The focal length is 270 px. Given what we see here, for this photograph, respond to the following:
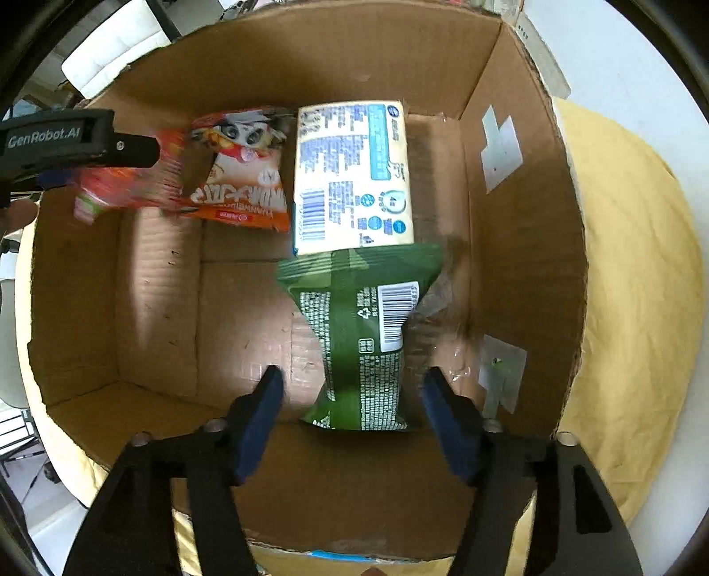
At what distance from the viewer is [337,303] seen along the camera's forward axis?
11.8cm

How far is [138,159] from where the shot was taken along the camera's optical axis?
99 millimetres

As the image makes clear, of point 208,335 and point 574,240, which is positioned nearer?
point 574,240

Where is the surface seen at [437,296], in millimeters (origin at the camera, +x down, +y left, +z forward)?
(-1, -55, 172)

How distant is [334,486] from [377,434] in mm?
60

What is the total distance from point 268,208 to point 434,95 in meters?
0.138

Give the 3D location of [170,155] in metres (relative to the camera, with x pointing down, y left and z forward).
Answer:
(-0.113, 0.144, 0.159)

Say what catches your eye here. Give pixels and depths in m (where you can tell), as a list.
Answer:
- cardboard box (523, 247): 0.104 m
- cream tissue pack (355, 177): 0.127 m
- yellow cloth (642, 287)
- green bag (364, 336): 0.113 m
- orange snack bag (239, 177): 0.145 m

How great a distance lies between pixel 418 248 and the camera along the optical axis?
0.413 ft

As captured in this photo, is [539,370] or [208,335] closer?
[539,370]

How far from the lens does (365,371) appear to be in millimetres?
116

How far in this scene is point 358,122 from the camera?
4.92 inches

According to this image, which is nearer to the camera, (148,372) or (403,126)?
(403,126)

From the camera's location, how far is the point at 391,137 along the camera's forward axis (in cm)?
12.5

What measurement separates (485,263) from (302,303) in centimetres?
10.4

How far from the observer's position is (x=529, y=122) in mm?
82

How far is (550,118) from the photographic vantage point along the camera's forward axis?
0.219 feet

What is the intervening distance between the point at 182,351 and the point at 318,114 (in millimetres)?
200
